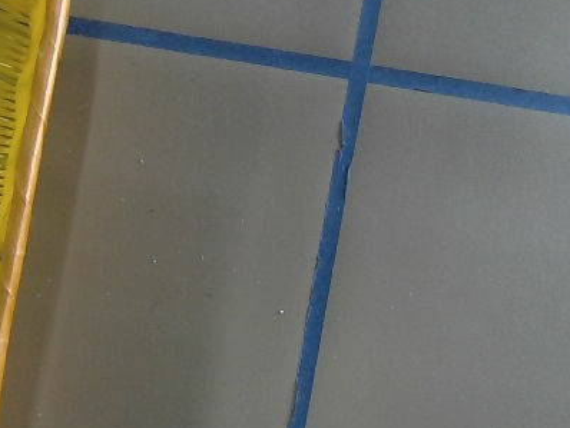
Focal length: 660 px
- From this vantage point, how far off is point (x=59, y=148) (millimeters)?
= 375
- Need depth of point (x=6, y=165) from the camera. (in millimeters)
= 369
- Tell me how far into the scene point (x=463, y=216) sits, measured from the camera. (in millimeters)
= 371
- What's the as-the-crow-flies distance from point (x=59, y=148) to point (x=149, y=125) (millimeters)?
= 53
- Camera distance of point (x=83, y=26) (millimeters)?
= 377
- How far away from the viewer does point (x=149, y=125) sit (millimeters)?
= 375
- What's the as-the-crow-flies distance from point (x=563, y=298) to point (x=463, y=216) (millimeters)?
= 72
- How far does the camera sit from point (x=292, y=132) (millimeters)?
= 374
